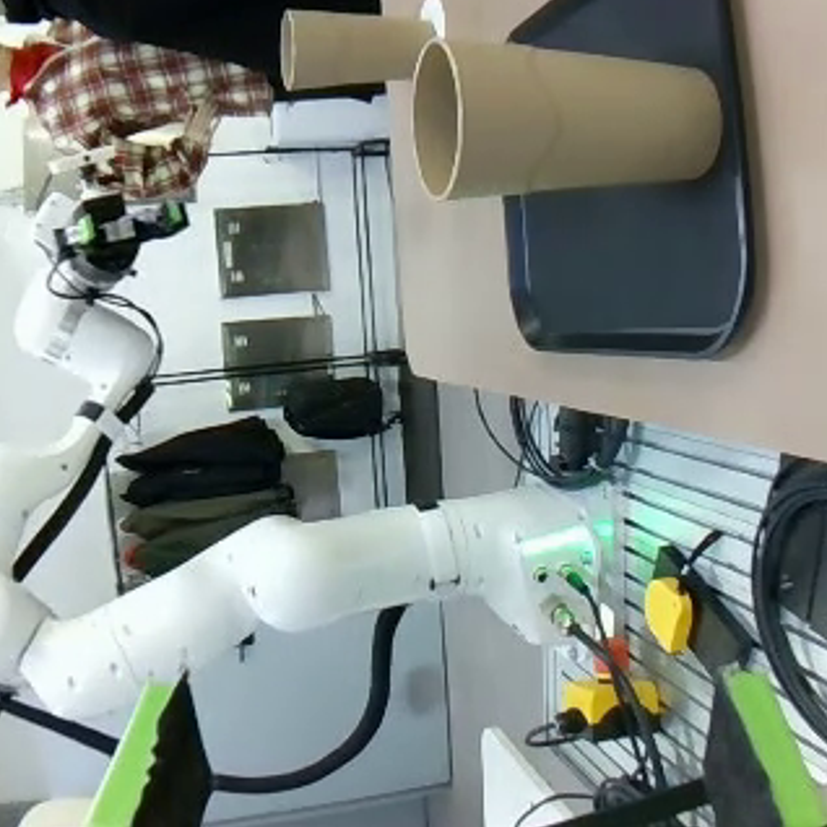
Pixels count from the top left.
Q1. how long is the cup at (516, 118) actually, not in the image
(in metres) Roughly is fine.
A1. 0.17 metres

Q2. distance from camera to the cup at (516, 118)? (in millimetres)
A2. 442 millimetres

